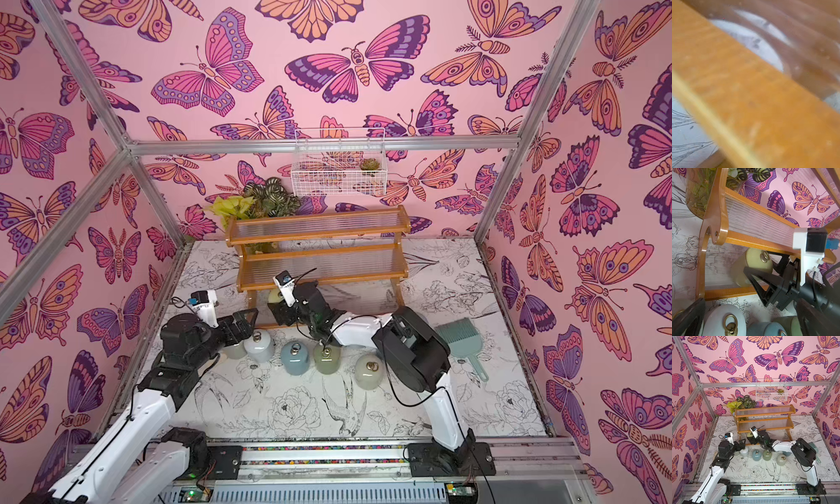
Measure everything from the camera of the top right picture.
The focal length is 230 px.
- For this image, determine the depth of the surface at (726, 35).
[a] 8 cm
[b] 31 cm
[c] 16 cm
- a
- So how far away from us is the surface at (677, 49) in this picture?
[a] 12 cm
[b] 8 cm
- b
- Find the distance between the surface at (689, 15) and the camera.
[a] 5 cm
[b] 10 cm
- b
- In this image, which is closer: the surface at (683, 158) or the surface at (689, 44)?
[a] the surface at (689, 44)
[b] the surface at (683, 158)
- a
